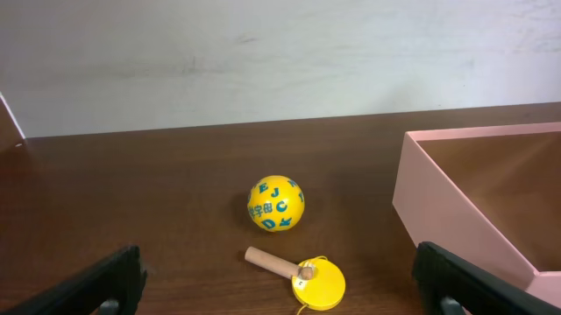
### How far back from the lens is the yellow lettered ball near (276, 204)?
31.8 cm.

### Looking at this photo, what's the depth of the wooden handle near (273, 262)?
28.1 cm.

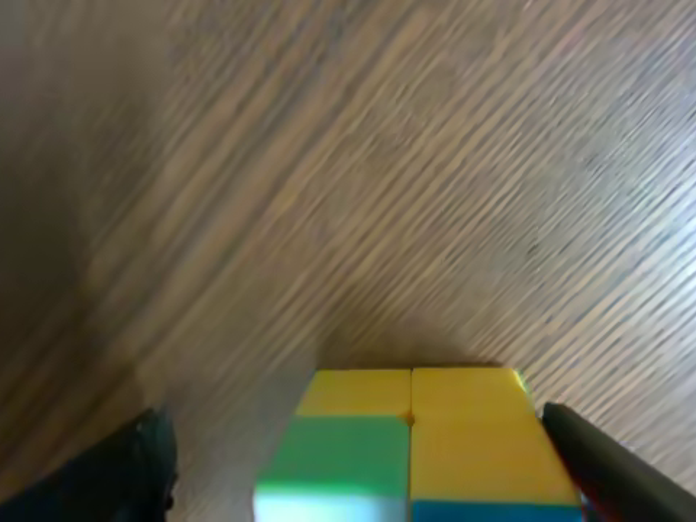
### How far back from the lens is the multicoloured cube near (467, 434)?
8.4 cm.

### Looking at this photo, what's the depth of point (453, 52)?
10.4 cm.

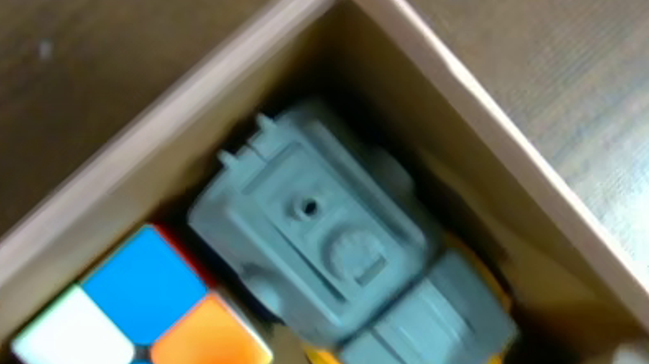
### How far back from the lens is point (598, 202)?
20.5 cm.

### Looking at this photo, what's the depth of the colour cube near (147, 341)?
13.8 cm.

